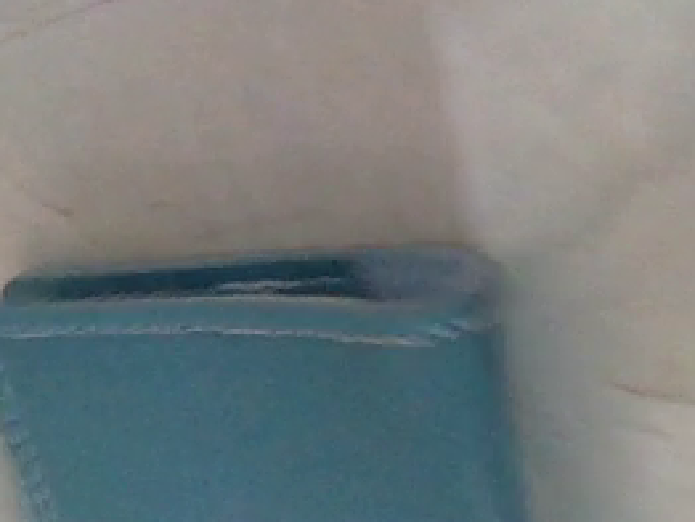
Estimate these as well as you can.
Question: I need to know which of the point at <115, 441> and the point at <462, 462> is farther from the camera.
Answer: the point at <115, 441>

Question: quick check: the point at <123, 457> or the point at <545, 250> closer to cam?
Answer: the point at <545, 250>

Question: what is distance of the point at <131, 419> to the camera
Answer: about 12.3 cm

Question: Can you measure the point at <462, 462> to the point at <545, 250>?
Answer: about 2.3 cm

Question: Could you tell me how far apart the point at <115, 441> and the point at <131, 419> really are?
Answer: about 0.5 cm

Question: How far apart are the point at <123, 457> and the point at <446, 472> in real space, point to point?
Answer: about 4.3 cm

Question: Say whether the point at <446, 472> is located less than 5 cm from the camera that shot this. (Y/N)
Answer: N

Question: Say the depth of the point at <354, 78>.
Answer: about 11.1 cm

